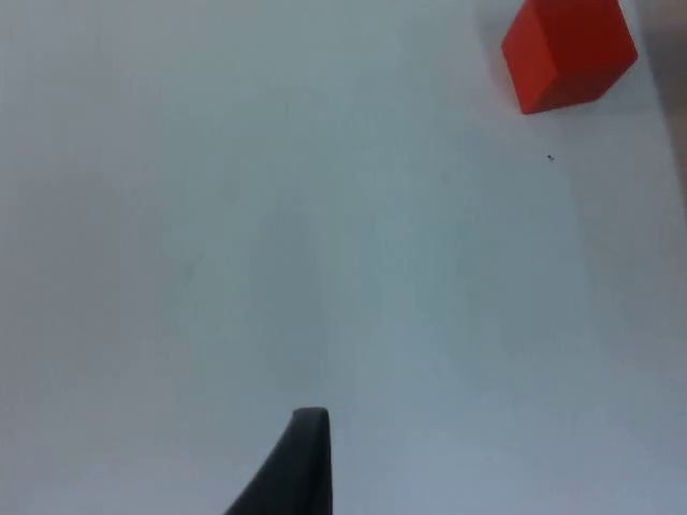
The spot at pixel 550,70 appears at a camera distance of 0.342 metres.
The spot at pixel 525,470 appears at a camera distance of 0.113 metres.
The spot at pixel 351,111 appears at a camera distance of 0.376 metres.
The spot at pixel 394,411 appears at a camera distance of 0.340 metres.
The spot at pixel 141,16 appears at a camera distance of 0.379 metres.
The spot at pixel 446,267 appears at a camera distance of 0.360 metres.
